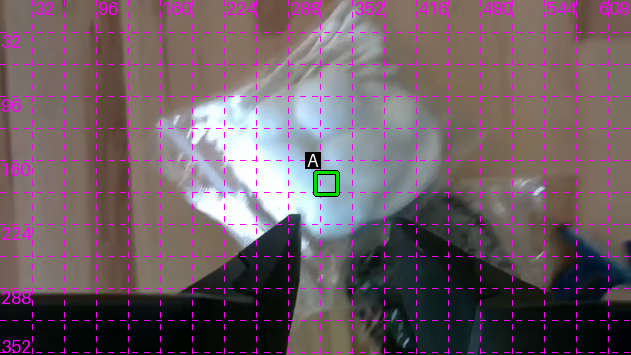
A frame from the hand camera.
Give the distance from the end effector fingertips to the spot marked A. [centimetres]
Roughly 2.6 cm.
